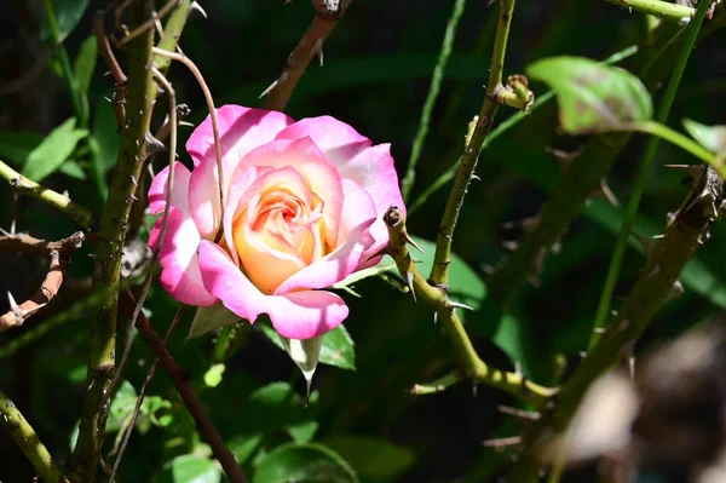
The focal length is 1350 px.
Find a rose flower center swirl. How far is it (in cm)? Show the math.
Location: (278, 235)
Edges: (251, 281), (307, 190)
Size in the image = √((307 − 251)² + (281 − 190)²) = 107 px
True size ≈ 3.9 cm
Depth = focal length × true size ÷ size in the image = 1350 × 3.9 ÷ 107 = 49.2 cm
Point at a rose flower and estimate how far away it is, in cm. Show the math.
Location: (275, 217)
Edges: (161, 260), (393, 171)
Size in the image = √((393 − 161)² + (260 − 171)²) = 248 px
True size ≈ 9.1 cm
Depth = focal length × true size ÷ size in the image = 1350 × 9.1 ÷ 248 = 49.5 cm
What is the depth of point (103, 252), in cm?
48.9
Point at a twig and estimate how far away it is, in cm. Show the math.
Location: (454, 322)
Edges: (384, 216), (536, 404)
Size in the image = √((536 − 384)² + (404 − 216)²) = 242 px
True size ≈ 10.2 cm
Depth = focal length × true size ÷ size in the image = 1350 × 10.2 ÷ 242 = 56.9 cm
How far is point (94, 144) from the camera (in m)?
0.697
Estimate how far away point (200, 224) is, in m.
0.494
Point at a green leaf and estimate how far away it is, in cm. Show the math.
Location: (593, 95)
Edges: (526, 69), (650, 116)
Size in the image = √((650 − 526)² + (116 − 69)²) = 133 px
True size ≈ 3.8 cm
Depth = focal length × true size ÷ size in the image = 1350 × 3.8 ÷ 133 = 38.6 cm
